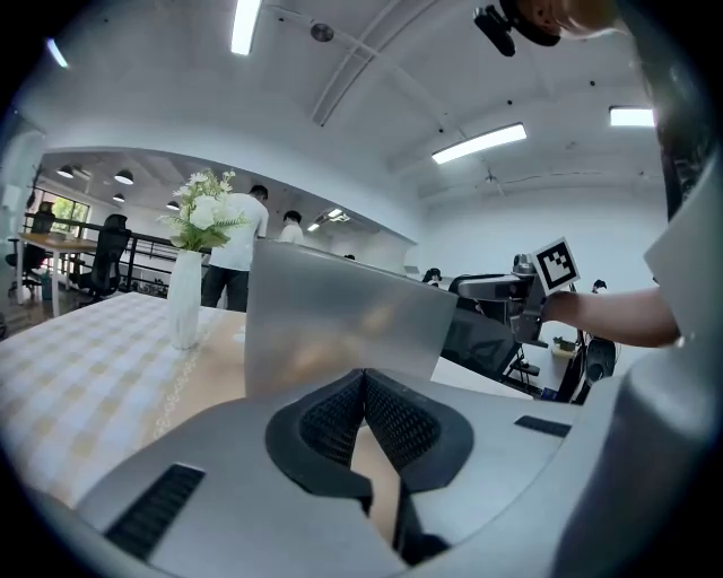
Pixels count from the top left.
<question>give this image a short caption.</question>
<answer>gripper's view of a table in a bright office</answer>
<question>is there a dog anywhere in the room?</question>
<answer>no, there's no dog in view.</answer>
<question>How far is pixel (487,298) from the container located at (338,321) in m? Tell me briefly.</question>
<answer>I'd say 0.219 m.</answer>
<question>How far is the container located at (338,321) from me, looking through this camera in m? Tell me briefly.</question>
<answer>Its depth is about 0.171 m.</answer>
<question>Is pixel (349,410) at less than 0.052 m from the camera?</question>
<answer>no</answer>
<question>Looking at this photo, what's the depth of pixel (339,391) in m? Tell me briefly.</question>
<answer>Around 0.082 m.</answer>
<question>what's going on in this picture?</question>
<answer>a gripper is held over a table with a checkered cloth, a vase of white flowers and a shiny silver panel, in a big white room with a few people in the background.</answer>
